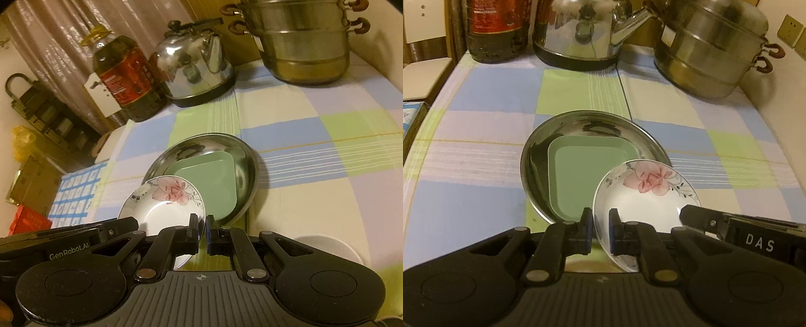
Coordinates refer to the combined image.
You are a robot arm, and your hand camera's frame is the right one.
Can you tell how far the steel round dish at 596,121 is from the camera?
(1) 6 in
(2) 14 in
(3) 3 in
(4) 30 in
(2)
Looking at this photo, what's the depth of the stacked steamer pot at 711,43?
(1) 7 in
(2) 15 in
(2)
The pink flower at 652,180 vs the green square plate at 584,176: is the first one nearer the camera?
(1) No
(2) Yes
(2)
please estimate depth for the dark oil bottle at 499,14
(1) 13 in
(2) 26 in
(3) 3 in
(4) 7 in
(1)
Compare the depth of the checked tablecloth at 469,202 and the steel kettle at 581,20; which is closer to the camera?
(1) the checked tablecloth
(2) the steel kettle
(1)
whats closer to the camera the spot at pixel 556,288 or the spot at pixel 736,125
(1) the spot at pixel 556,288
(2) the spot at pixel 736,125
(1)
